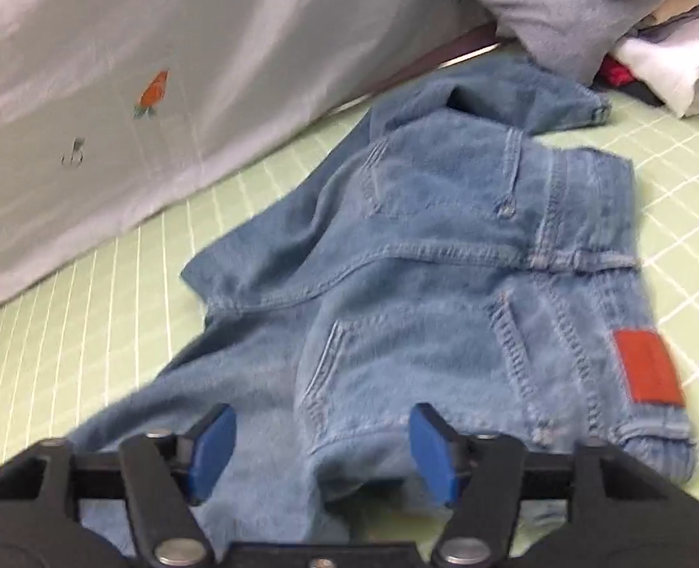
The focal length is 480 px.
Q: Find the distance between the spot at pixel (191, 29) and the camera.
A: 463 millimeters
Q: Find the distance between the spot at pixel (332, 116) and the camera.
A: 631 millimeters
Q: Find the distance between the spot at pixel (616, 358) and the camera.
A: 242 millimeters
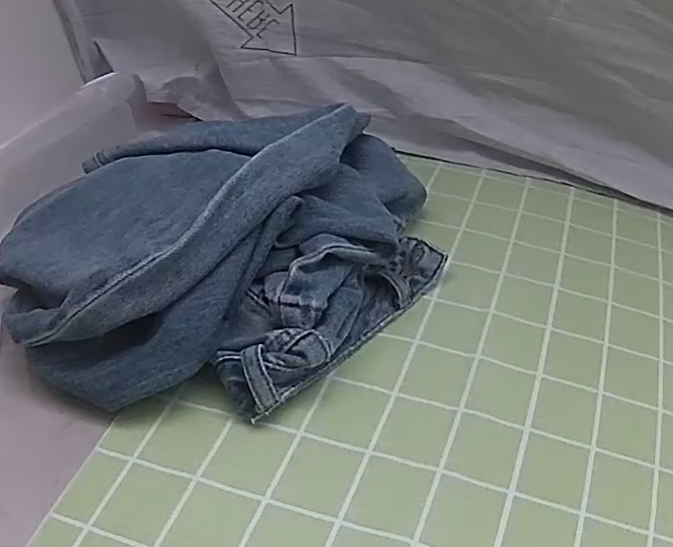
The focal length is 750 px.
Q: Find the distance between the spot at pixel (315, 246) and the camera.
A: 431 millimeters
Q: Find the distance between the spot at pixel (157, 249) and the camera.
A: 394 millimeters
Q: Find the distance between the spot at pixel (552, 393) and the camera.
A: 405 millimeters
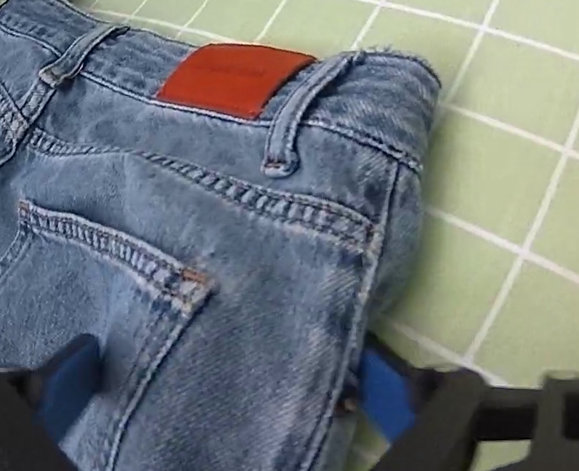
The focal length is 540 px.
Q: Find the distance between the spot at pixel (522, 80) and the camera.
A: 173 millimeters
Q: Find the distance between the spot at pixel (548, 232) and the camera.
A: 153 millimeters
Q: Find the distance between the spot at pixel (409, 75) and the camera.
A: 148 millimeters
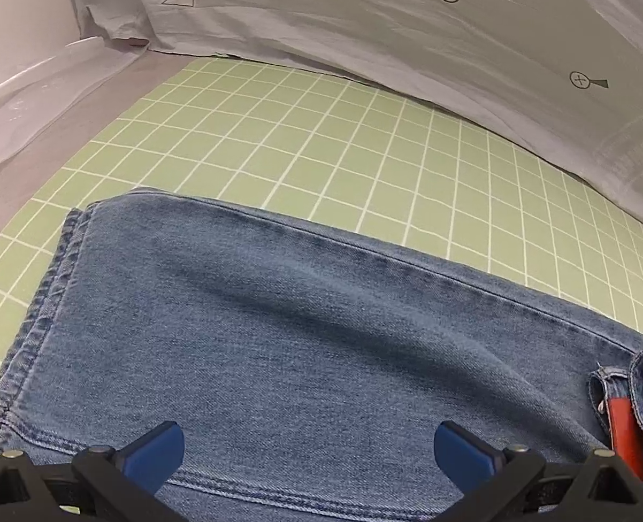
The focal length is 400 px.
Q: Find the distance between the spot at pixel (386, 159) and the camera.
A: 390 millimeters
Q: Find the distance between the spot at pixel (142, 194) and the camera.
A: 262 millimeters
Q: Find the distance between the spot at pixel (379, 217) and the camera.
A: 331 millimeters
